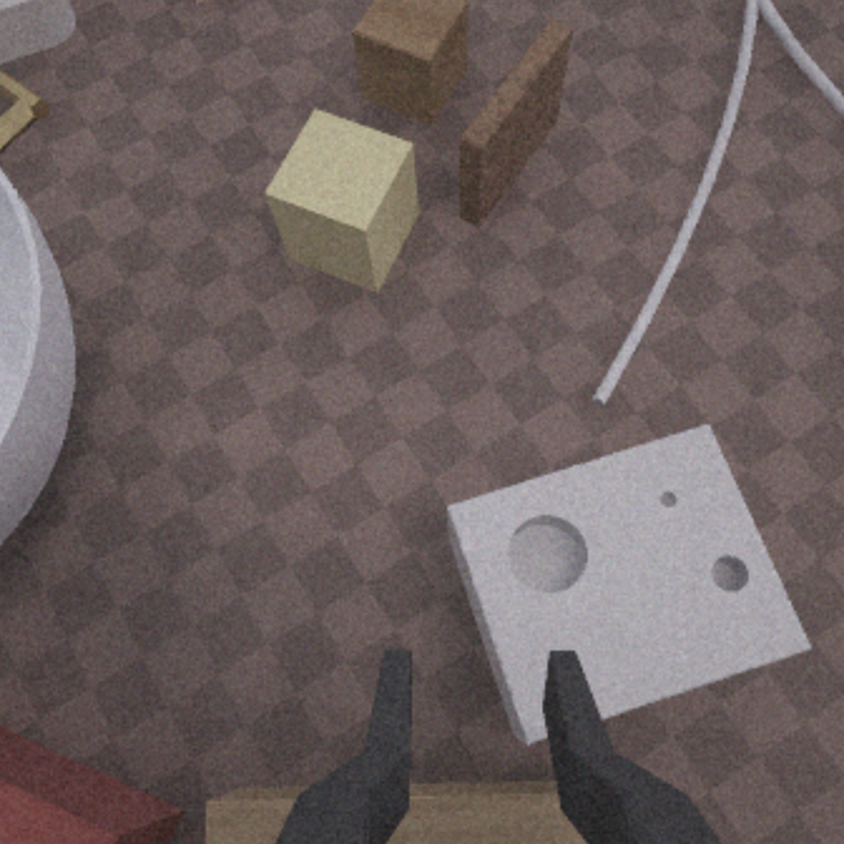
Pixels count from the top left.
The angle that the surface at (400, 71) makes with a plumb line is 0°.
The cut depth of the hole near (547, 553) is 1.0 cm.
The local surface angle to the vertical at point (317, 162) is 90°.
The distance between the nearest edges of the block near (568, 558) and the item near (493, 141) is 10.2 cm.
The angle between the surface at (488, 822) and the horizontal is 0°.
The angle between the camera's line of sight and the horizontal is 68°.
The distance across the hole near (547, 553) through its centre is 2.0 cm.
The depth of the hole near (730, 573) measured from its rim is 0.8 cm.
